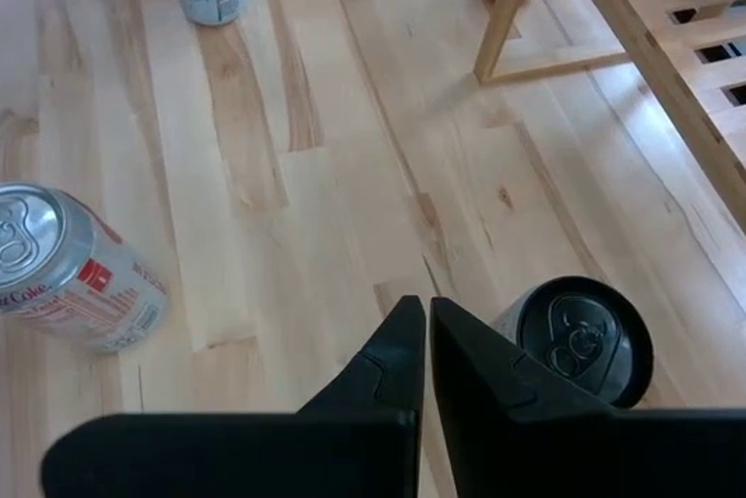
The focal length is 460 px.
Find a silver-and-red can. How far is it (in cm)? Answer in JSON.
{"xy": [46, 269], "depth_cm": 20.3}
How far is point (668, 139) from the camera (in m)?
0.420
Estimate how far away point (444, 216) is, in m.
0.367
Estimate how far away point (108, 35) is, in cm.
40.9
